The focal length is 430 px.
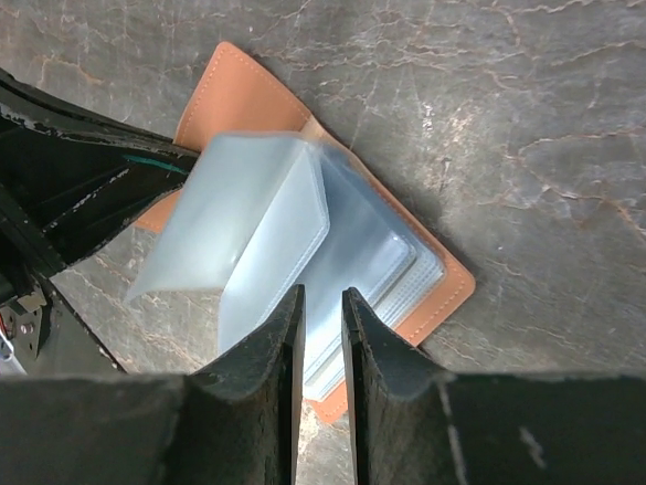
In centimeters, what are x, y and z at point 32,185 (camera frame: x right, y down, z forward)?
(-11.2, -2.2, 16.7)

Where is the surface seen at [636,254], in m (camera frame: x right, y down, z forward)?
(0.097, 0.004, 0.131)

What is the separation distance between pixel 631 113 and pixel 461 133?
0.051 metres

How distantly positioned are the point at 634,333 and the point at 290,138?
144 millimetres

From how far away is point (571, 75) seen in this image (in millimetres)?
134

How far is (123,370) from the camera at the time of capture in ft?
1.053

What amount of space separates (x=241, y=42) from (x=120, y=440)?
211 mm

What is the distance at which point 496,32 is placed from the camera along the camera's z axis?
144 millimetres

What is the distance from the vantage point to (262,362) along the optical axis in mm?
84

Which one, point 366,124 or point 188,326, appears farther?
point 188,326

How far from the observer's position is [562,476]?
0.029 metres

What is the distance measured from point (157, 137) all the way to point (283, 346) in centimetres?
15.0

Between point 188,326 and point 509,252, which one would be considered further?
point 188,326

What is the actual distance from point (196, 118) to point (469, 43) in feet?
0.437

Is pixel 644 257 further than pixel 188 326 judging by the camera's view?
No

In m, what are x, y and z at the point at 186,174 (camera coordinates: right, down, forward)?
(-0.067, -0.034, 0.214)

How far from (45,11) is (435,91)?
0.299 m

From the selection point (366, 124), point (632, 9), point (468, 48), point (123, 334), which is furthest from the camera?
point (123, 334)

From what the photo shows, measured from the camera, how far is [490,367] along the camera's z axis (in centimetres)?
16.3

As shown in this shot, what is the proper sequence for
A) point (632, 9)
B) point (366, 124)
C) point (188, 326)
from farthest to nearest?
point (188, 326) > point (366, 124) > point (632, 9)

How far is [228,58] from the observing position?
206 millimetres

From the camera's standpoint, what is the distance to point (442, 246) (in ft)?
0.540

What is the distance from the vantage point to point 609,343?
13.9 centimetres
